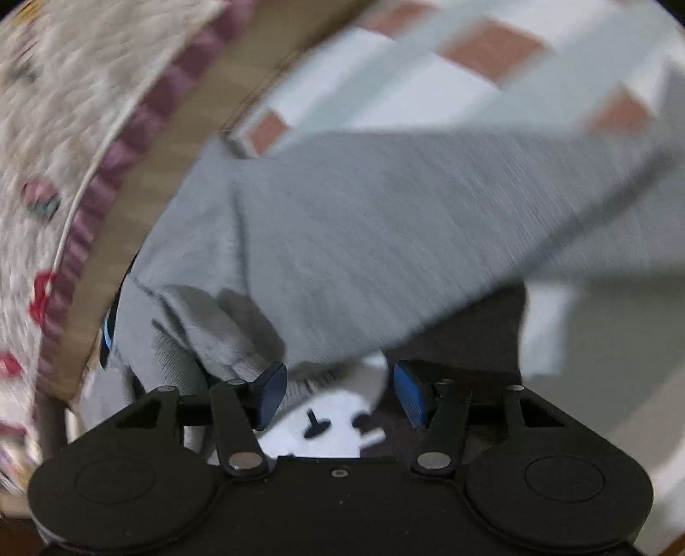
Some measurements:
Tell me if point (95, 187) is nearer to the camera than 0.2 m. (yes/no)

No.

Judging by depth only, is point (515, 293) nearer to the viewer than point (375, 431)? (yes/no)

Yes.

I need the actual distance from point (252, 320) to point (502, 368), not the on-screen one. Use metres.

0.160 m.

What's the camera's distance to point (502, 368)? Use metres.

0.137 m.

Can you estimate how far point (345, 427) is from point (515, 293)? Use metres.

0.119 m.

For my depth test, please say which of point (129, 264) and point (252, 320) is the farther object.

Point (129, 264).

